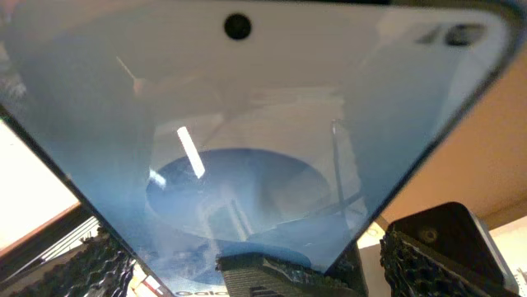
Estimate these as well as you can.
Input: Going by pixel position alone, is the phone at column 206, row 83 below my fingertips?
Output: No.
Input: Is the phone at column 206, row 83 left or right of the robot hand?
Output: Left.
